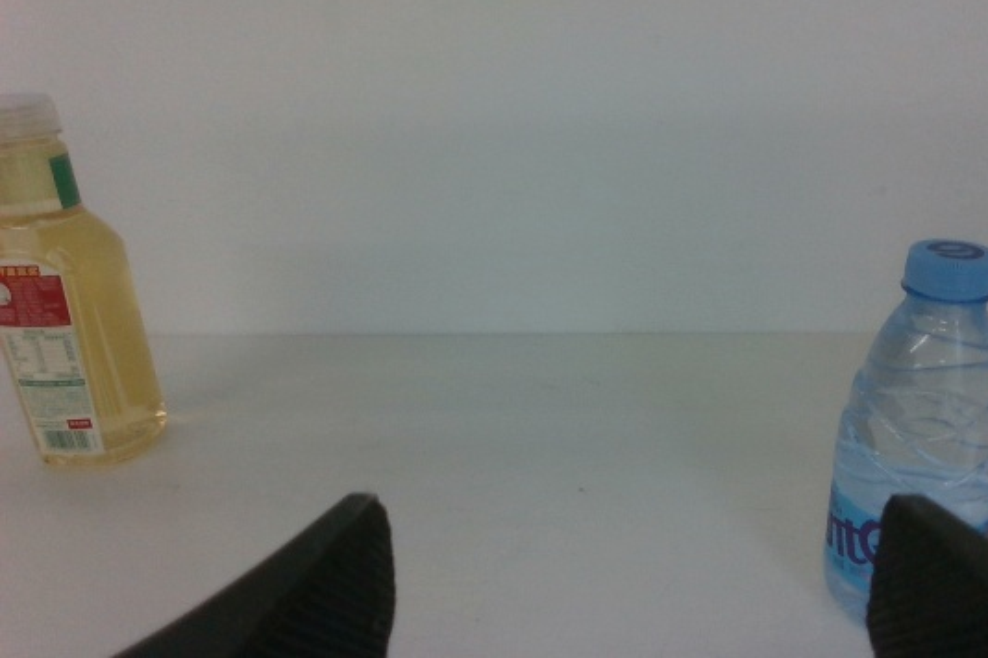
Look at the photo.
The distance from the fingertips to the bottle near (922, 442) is 0.233m.
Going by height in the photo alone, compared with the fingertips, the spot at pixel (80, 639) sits lower.
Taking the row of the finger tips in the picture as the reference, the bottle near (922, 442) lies above it.
